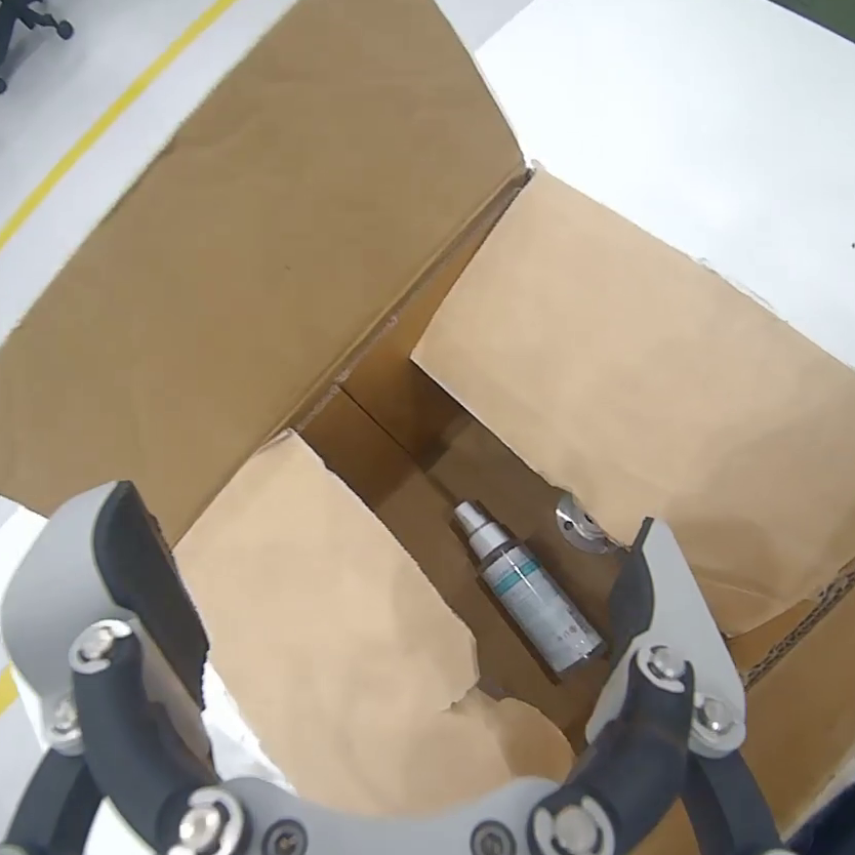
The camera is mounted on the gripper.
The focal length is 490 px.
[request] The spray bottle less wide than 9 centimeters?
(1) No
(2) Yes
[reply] (2)
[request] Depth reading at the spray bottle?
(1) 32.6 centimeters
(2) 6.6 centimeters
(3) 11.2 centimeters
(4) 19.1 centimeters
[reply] (1)
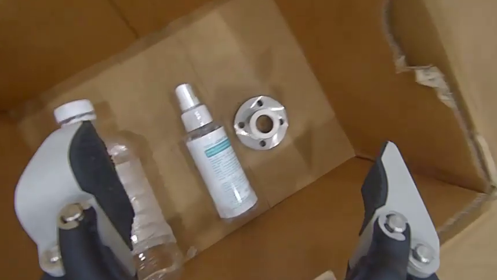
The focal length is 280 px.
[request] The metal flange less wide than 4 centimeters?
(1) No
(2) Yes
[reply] (1)
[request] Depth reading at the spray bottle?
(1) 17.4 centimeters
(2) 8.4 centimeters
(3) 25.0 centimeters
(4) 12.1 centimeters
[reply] (3)
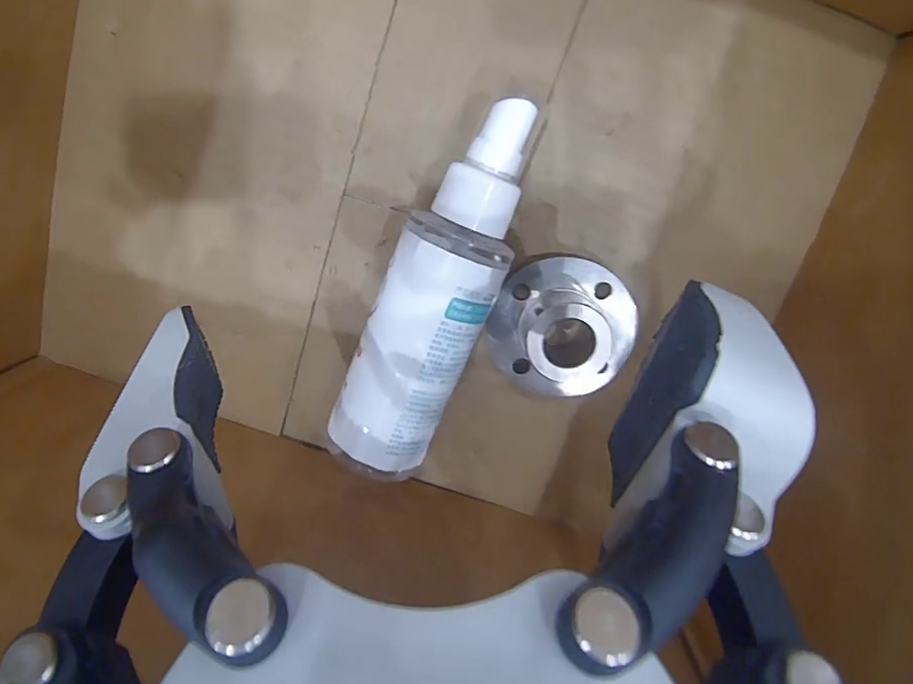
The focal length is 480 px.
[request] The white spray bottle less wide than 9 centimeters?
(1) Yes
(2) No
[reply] (1)
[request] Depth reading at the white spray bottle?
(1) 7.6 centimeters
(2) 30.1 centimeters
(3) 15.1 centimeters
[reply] (3)
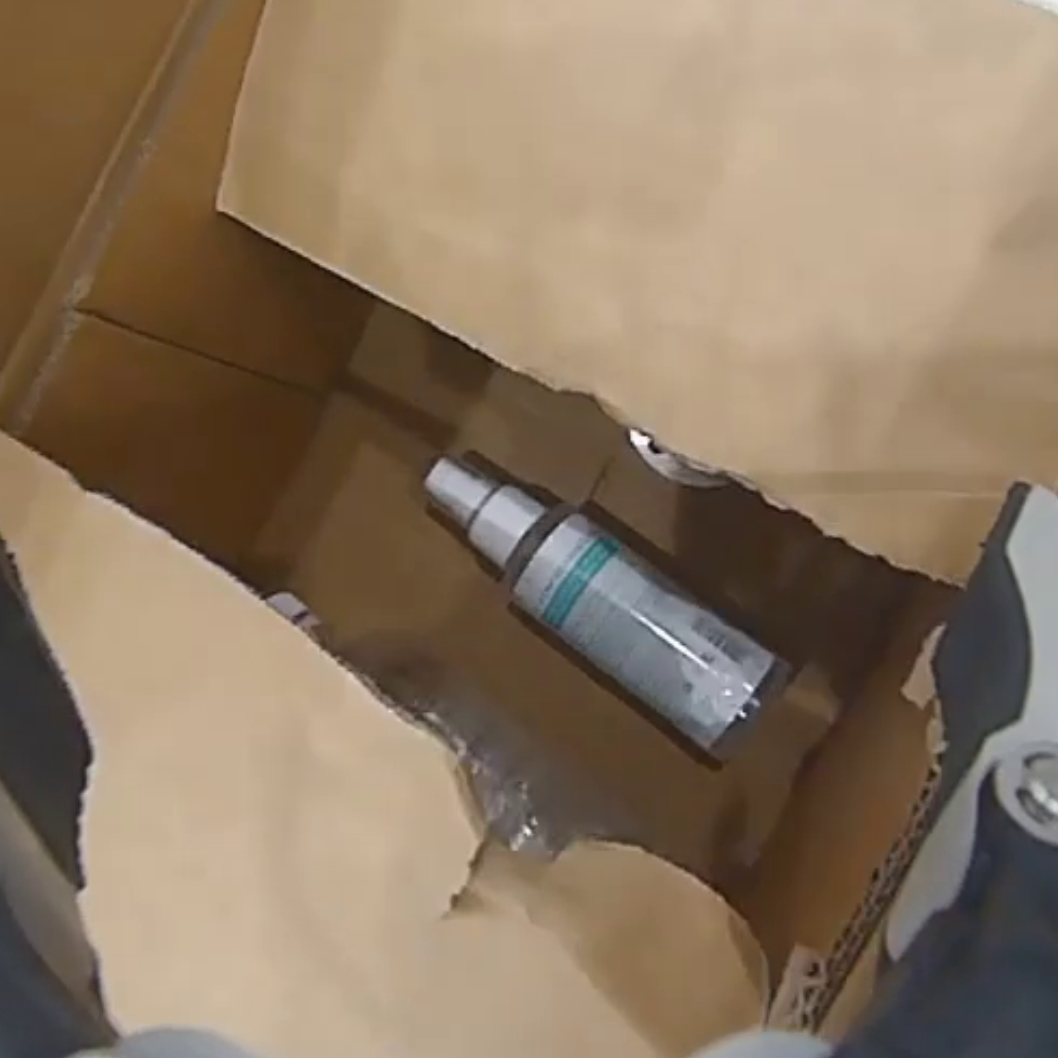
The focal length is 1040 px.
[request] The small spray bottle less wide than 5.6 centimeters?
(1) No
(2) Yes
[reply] (2)
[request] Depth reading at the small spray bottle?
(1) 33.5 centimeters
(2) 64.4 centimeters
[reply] (1)
